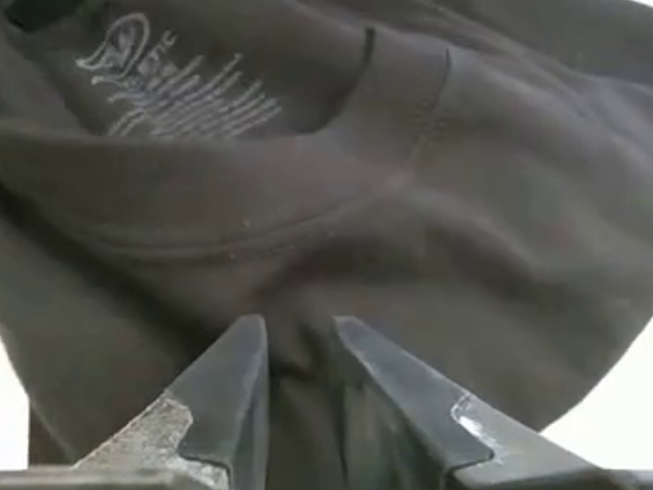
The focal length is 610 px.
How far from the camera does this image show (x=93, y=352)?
0.423ft

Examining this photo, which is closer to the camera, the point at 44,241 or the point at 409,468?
the point at 409,468

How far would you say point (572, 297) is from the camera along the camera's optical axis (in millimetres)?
157

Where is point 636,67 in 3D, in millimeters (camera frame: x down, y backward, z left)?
(-57, -210, -98)

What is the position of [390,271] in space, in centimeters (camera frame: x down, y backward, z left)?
(0.6, -14.9, -1.5)

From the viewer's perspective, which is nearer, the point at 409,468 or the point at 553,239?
the point at 409,468

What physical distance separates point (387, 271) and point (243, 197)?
0.038 m

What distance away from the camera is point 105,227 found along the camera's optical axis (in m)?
0.138

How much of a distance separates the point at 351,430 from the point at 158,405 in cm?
3.2

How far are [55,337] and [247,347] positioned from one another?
63 mm

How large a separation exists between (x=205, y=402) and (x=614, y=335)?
12.1 cm

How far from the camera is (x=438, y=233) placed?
0.154 m

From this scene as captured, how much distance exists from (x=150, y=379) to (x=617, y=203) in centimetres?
12.8

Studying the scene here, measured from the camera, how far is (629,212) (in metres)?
0.172

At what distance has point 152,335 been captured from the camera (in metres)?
0.133

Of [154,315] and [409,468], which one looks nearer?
[409,468]

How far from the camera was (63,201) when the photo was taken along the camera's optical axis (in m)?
0.138

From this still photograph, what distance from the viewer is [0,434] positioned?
14.2 centimetres

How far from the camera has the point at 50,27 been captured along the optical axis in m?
0.177

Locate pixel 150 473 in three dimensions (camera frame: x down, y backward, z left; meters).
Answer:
(0.014, -0.035, 0.010)

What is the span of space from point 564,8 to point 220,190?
0.146 metres
